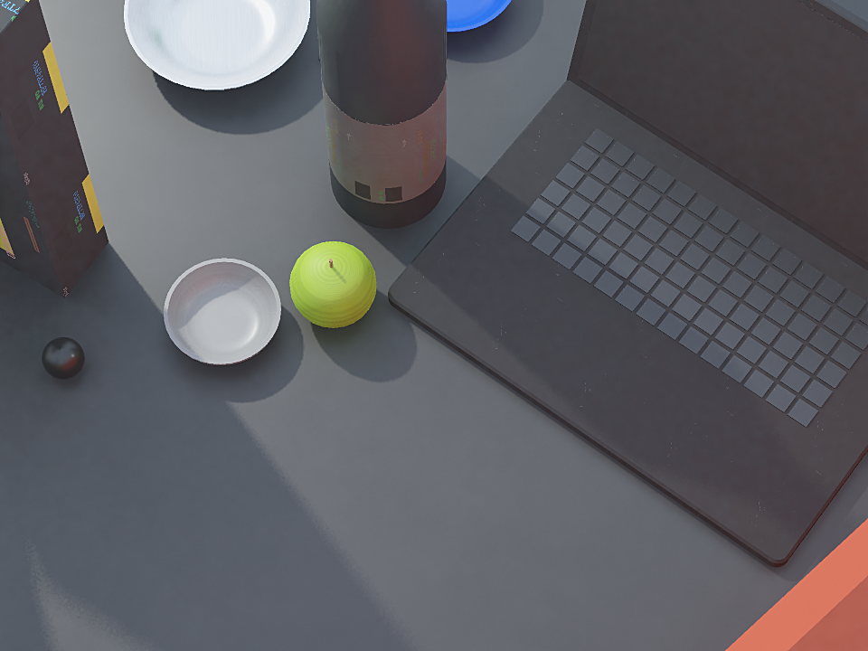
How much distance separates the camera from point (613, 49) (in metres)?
1.671

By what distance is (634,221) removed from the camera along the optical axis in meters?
1.674

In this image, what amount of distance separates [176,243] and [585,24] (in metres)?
0.348

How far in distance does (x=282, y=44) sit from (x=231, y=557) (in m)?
0.417

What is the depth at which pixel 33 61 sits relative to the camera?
55.98 inches

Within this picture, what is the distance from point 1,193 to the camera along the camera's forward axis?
5.069 ft

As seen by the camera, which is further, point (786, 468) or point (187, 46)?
point (187, 46)

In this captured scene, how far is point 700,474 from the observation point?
158.9 cm

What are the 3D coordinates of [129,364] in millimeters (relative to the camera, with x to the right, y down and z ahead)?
(-223, 29, 1639)

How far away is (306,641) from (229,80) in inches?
17.79

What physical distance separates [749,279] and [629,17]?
0.697 ft

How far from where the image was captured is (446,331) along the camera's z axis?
5.370 ft

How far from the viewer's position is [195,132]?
172.2cm

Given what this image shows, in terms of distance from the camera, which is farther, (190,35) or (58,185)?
(190,35)

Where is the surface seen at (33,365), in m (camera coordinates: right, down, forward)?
(-0.294, 0.029, 1.639)

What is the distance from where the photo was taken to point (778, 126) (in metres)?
1.614
